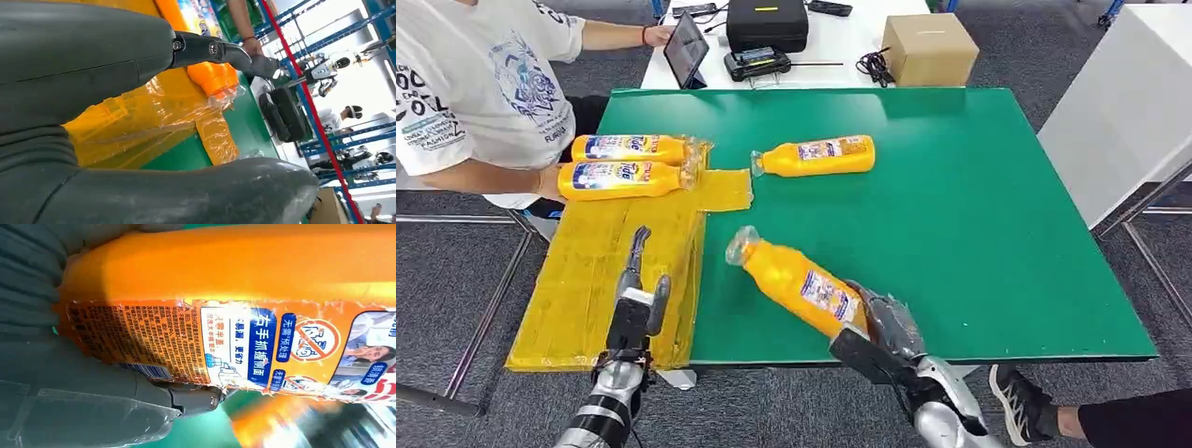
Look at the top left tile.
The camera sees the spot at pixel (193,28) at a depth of 36.8 cm.
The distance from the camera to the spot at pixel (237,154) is 47.5 cm.
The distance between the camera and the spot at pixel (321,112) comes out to 287.5 cm.
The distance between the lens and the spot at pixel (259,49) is 90.2 cm.
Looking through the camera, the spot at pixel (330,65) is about 333.8 cm away.
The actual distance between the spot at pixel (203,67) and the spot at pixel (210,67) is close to 1.4 cm.
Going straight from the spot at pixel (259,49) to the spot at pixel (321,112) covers 248.4 cm.
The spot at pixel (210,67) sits 38.6 cm from the camera.
